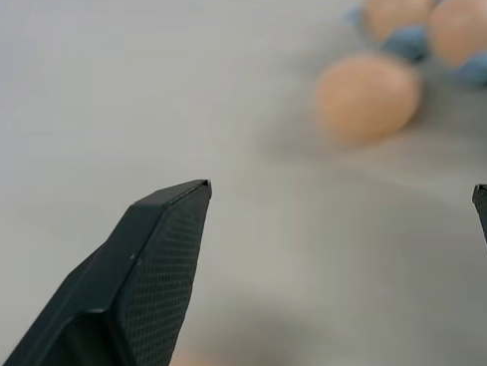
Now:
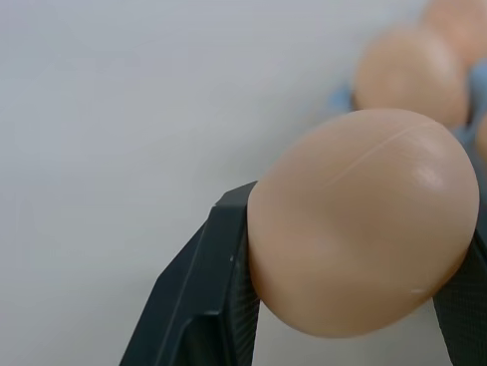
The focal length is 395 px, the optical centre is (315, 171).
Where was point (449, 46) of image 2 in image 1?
out of view
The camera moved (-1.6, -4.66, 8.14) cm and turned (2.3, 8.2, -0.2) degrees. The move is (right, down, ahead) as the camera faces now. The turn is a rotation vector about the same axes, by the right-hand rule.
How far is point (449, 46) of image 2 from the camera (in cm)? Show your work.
Same point in image 1: out of view, so can't triangulate
Depth by eye ≈ 14.5 cm
